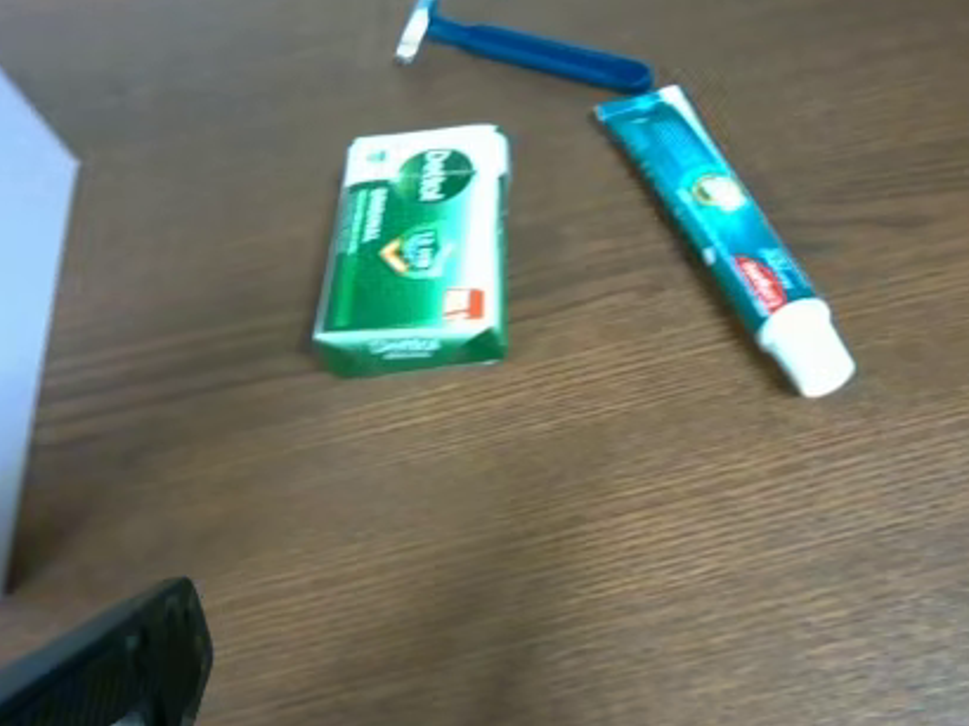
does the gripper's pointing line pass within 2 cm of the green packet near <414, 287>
No.
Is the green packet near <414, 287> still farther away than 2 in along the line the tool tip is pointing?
Yes.
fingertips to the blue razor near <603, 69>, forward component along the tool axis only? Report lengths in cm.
26.0
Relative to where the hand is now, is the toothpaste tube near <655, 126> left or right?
right
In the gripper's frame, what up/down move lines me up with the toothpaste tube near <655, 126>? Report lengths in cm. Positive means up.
2.5
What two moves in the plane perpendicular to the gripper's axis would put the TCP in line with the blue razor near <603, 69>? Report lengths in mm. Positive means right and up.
(11, 42)
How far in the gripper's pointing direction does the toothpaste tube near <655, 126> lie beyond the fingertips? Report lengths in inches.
8.9
